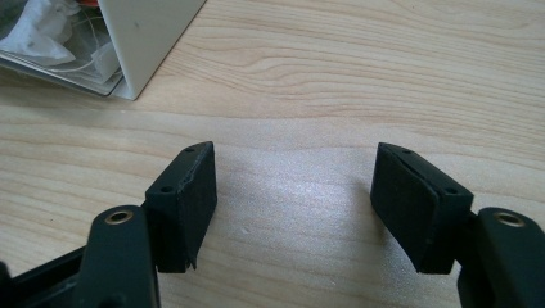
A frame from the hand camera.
Give me the range from the camera to the organizer at column 144, row 39.
0.12 meters
From the viewpoint of this shot, is the spot at column 46, row 125 under 0.3 meters away?
yes
In terms of distance from the camera, does the spot at column 217, row 234 exceed the spot at column 366, row 78?
no
distance camera the spot at column 478, row 198
0.11 meters
Checking: how far is the spot at column 202, row 185 from my camera right now?
0.08 meters
Depth of the spot at column 148, row 104 from the viewer?
0.13 meters
